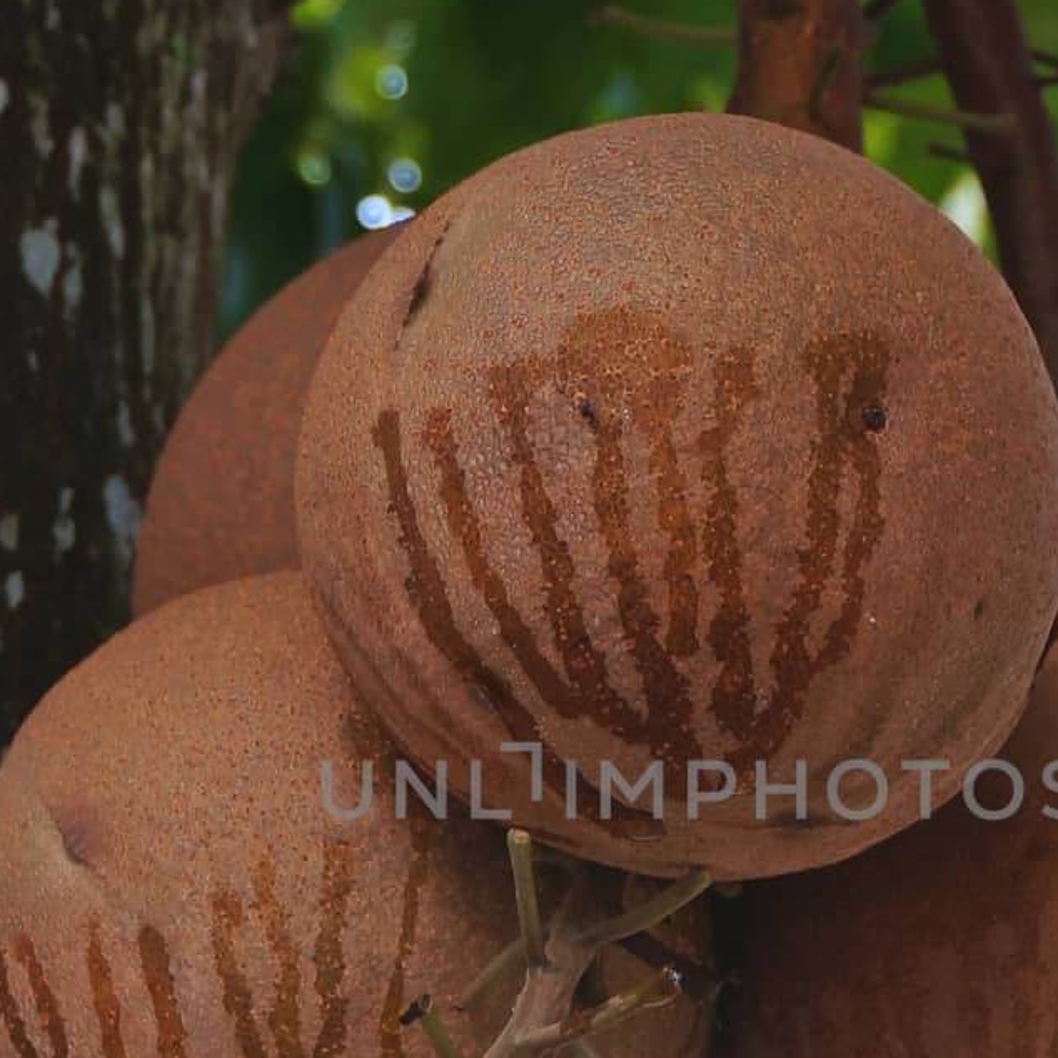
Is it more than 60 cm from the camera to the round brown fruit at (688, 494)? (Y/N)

Y.

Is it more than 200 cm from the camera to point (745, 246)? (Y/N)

N.

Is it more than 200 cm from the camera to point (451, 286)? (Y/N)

N.

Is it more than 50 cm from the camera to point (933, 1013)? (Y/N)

Y.

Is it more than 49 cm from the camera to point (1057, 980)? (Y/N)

Y.

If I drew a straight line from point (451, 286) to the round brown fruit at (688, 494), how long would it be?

0.082 m.

